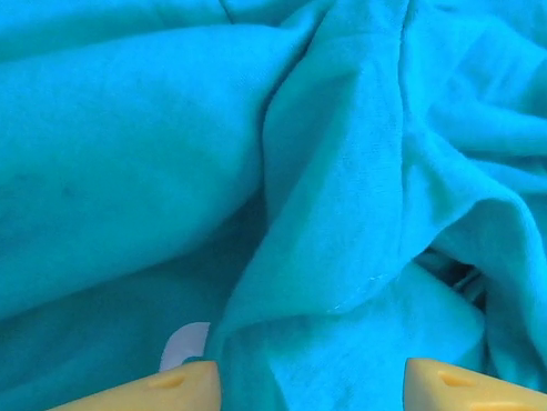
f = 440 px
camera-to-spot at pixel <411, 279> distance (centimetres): 14
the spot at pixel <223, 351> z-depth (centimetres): 12
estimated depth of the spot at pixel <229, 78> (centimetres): 10
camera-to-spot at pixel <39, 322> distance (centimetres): 10
